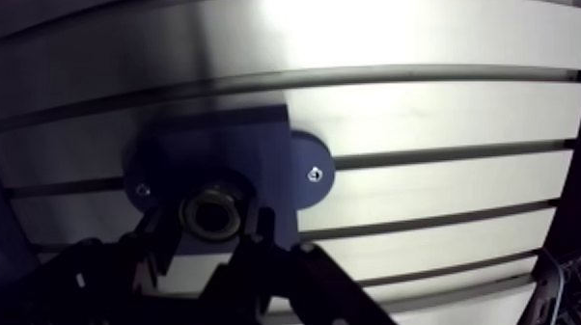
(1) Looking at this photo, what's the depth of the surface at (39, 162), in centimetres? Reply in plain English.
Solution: The distance from the camera to the surface at (39, 162) is 19.5 cm.
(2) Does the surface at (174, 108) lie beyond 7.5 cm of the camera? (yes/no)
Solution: yes
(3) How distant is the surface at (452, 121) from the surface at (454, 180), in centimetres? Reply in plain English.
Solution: The segment joining the surface at (454, 180) and the surface at (452, 121) has a length of 4.1 cm.
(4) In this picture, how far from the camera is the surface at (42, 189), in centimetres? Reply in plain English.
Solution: Along the camera's viewing axis, the surface at (42, 189) is 21.0 cm out.
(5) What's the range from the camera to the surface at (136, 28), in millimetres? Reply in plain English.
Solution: The distance from the camera to the surface at (136, 28) is 164 mm.
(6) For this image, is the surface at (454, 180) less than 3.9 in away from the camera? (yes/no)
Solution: no
